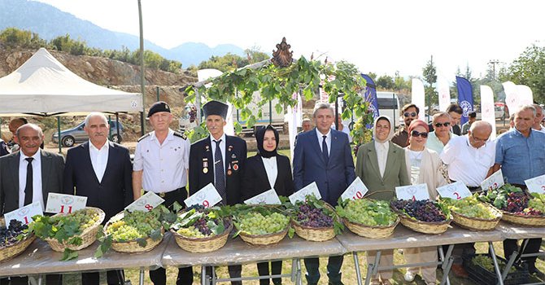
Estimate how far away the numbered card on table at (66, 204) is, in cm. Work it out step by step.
Endpoints: (46, 202), (86, 206)
Real size ≈ 29.6 cm
Size in pixels = √((86 − 46)² + (206 − 202)²) = 40 px
Focal length ≈ 330 px
Distance from the camera = focal length × real size / size in pixels = 330 × 29.6 / 40 = 244.2 cm
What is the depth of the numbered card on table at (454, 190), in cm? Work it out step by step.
Endpoints: (439, 195), (467, 187)
Real size ≈ 25.0 cm
Size in pixels = √((467 − 439)² + (195 − 187)²) = 29 px
Distance from the camera = focal length × real size / size in pixels = 330 × 25.0 / 29 = 284.5 cm
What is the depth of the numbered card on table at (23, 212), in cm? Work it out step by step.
Endpoints: (4, 223), (42, 208)
Real size ≈ 29.2 cm
Size in pixels = √((42 − 4)² + (223 − 208)²) = 41 px
Distance from the camera = focal length × real size / size in pixels = 330 × 29.2 / 41 = 235.0 cm
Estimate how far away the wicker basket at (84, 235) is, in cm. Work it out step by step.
Endpoints: (44, 239), (101, 224)
Real size ≈ 38.4 cm
Size in pixels = √((101 − 44)² + (239 − 224)²) = 59 px
Distance from the camera = focal length × real size / size in pixels = 330 × 38.4 / 59 = 214.8 cm
